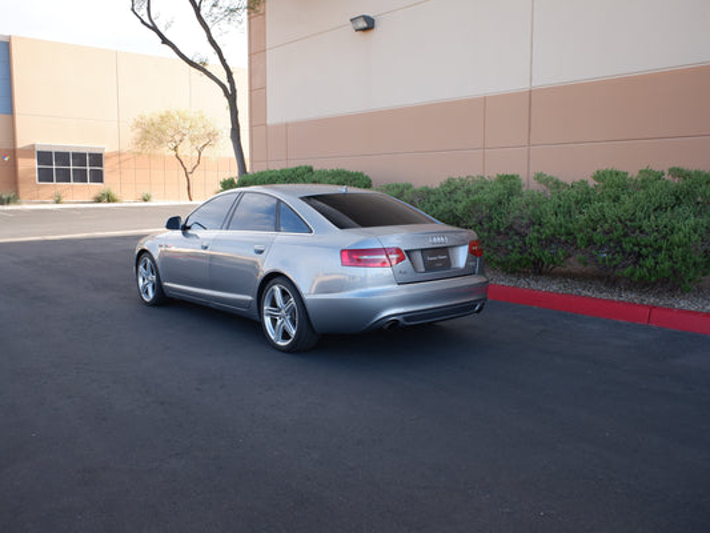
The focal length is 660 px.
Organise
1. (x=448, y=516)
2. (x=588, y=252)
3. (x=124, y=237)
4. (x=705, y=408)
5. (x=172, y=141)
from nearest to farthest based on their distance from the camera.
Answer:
(x=448, y=516) → (x=705, y=408) → (x=588, y=252) → (x=124, y=237) → (x=172, y=141)

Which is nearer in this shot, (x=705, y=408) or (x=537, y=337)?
(x=705, y=408)

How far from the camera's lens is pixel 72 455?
3.75 meters

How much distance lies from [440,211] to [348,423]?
583 cm

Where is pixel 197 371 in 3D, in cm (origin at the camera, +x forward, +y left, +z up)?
(542, 130, -86)

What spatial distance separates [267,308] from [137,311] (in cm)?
248

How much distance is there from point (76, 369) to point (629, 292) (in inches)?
240

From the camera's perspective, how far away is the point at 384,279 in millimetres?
5418

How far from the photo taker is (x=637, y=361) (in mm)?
5677

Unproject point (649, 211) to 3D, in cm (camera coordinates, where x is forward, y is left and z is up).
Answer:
(730, -327, 61)

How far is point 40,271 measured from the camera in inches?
443

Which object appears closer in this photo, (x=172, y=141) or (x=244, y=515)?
(x=244, y=515)

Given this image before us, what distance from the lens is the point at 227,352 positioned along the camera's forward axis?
602 cm

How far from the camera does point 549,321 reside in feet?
23.8

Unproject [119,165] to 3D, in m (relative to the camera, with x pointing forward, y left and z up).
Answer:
(41.48, 14.87, 6.35)

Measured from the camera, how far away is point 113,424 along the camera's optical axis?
4220mm

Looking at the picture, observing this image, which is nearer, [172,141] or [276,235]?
[276,235]

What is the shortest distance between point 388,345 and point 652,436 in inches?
106

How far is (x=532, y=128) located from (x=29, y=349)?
8232 millimetres

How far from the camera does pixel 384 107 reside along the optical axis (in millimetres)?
13554

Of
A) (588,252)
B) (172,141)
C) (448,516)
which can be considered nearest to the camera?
(448,516)

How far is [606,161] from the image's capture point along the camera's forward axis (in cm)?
996

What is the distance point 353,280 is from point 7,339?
3.62m
